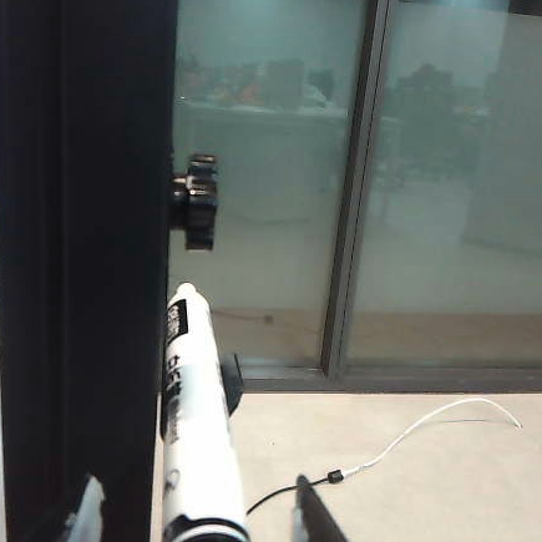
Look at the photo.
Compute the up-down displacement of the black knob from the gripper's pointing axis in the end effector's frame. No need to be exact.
Up by 29 mm

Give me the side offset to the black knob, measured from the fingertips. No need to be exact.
Left by 4 mm

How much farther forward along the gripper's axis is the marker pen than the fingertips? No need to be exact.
19 mm

